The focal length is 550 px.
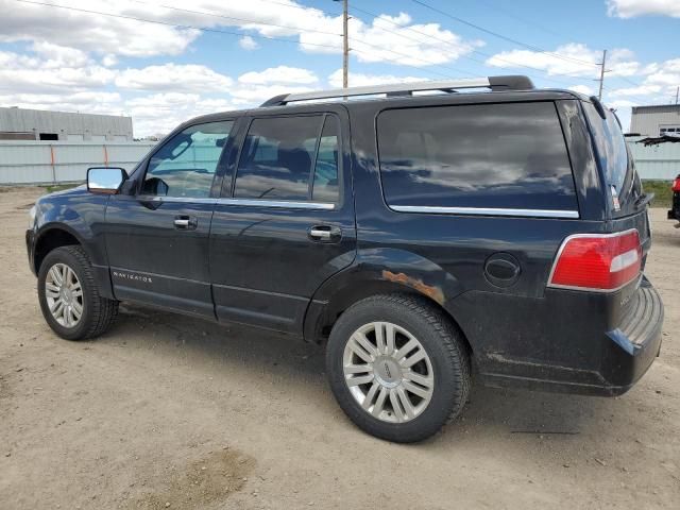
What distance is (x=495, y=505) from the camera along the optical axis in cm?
256

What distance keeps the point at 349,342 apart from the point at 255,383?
109cm

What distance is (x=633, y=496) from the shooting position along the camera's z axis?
2619mm

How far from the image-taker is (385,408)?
311cm

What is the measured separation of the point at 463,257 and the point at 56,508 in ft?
7.36

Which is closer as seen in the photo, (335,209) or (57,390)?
(335,209)

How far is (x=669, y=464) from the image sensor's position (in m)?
2.88

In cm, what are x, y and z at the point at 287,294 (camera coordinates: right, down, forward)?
(-32, 24, 338)

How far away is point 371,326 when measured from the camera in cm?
305

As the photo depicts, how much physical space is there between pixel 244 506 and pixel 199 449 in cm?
58

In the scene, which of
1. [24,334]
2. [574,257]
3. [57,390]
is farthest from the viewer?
[24,334]

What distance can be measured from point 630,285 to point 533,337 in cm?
57

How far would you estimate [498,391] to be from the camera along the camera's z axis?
3.77 meters

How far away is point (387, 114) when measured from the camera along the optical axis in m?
3.12

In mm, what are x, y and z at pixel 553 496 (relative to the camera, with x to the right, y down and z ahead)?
(1015, 1151, 2631)

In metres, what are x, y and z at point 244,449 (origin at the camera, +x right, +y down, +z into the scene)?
(-0.52, 1.06, 3.02)

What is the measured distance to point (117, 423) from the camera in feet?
10.8

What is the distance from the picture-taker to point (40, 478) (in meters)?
2.76

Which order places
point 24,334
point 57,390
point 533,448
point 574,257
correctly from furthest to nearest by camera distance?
point 24,334, point 57,390, point 533,448, point 574,257

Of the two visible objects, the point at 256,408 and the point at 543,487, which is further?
the point at 256,408

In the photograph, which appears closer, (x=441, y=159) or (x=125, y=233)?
(x=441, y=159)

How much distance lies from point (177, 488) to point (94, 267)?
233 centimetres

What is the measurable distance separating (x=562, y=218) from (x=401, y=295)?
94 centimetres
